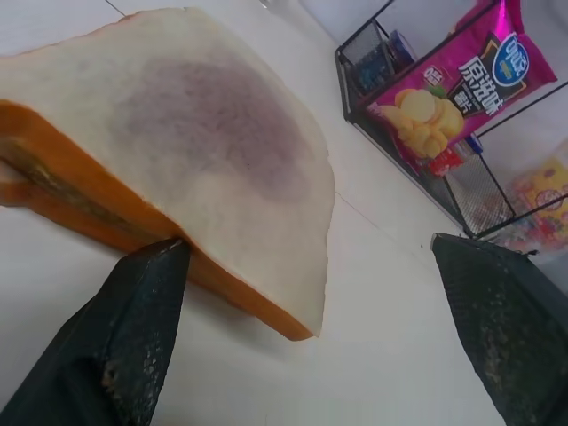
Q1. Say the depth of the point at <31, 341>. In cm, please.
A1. 8.9

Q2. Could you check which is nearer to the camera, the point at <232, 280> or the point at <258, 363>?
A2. point at <232, 280>

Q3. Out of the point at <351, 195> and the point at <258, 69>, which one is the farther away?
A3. point at <351, 195>

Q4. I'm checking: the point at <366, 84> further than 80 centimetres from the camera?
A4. no

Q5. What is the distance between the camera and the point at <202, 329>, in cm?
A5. 12.3

